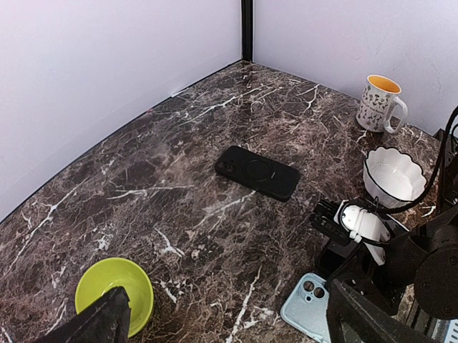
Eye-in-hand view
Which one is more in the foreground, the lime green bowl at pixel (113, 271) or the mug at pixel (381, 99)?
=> The lime green bowl.
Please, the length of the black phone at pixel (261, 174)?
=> 151mm.
